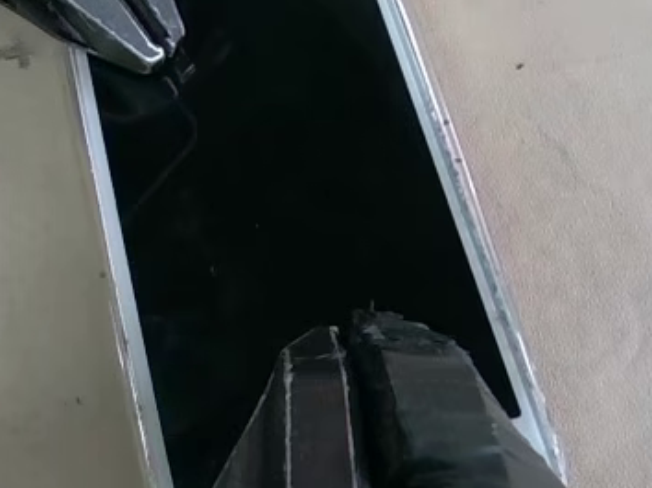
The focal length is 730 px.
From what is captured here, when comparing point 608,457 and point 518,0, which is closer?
point 608,457

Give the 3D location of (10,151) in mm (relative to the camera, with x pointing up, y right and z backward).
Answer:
(16, -54, -122)

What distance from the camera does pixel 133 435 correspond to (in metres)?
0.10

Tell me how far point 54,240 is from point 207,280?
0.03 metres

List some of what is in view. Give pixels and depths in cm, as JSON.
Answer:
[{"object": "phone", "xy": [286, 199], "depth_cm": 11.3}]

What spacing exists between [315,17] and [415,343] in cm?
6.5

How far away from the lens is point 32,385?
0.11 metres

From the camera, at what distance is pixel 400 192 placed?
11.5 cm

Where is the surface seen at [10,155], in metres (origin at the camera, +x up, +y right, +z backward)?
(0.015, -0.054, -0.121)

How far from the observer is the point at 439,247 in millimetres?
111

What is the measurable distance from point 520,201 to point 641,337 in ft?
0.09

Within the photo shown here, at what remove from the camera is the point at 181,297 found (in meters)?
0.11

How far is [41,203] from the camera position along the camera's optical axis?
119 millimetres

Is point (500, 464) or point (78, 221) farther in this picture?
point (78, 221)

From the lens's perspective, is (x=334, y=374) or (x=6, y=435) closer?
(x=334, y=374)

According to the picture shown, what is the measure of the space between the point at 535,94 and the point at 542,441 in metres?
0.06

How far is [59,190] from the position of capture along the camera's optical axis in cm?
11.9

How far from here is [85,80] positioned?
11.4 centimetres
